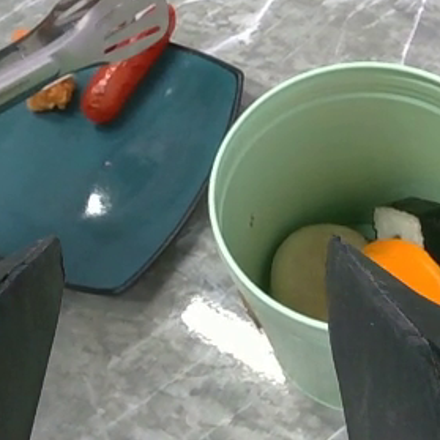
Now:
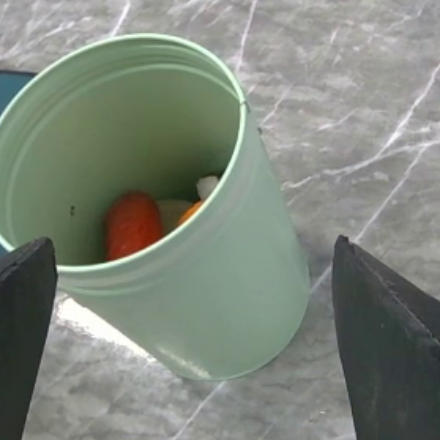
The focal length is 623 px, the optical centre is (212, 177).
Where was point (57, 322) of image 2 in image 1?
[181, 318]
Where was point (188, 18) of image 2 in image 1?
[345, 13]
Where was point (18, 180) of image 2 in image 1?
[227, 194]
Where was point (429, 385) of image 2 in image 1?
on the gripper
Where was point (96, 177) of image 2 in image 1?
[280, 191]
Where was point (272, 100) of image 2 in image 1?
hidden
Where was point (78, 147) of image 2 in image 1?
[277, 162]
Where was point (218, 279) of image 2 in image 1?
out of view
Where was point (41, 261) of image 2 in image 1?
on the gripper
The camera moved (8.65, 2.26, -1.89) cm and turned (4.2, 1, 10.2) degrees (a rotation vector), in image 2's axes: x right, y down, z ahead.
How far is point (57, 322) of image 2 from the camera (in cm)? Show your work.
Same point in image 1: (181, 318)
Lens distortion: small
Without the rotation = (181, 318) rotated by (-4.2, -1, -10.2) degrees = (200, 371)
Disparity in x = 200 - 57 = 143 px
Pixels from centre = 200 - 212 = -12 px
Depth = (focal length × move right - pixels from centre × move ahead) / disparity = (623 × 8.65 - (-12) × (-1.89)) / 143 = (5388.95 - 22.68) / 143 = 5366.27 / 143 = 37.5 cm
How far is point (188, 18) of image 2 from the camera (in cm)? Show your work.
Same point in image 1: (345, 13)
Lens distortion: small
Without the rotation = (345, 13) rotated by (-4.2, -1, -10.2) degrees = (305, 42)
Disparity in x = 305 - 188 = 117 px
Pixels from centre = 305 - 212 = 93 px
Depth = (focal length × move right - pixels from centre × move ahead) / disparity = (623 × 8.65 - 93 × (-1.89)) / 117 = (5388.95 - (-175.77)) / 117 = 5564.72 / 117 = 47.6 cm
